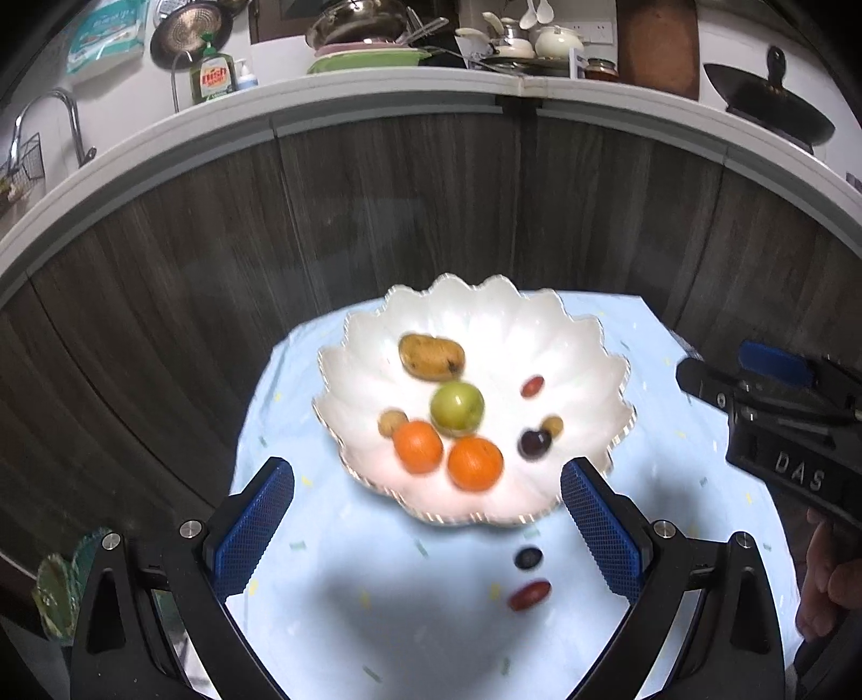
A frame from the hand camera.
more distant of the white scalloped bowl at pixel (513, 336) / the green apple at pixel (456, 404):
The white scalloped bowl
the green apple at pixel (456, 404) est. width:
4.6 centimeters
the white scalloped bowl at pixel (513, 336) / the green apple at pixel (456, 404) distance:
13.9 centimeters
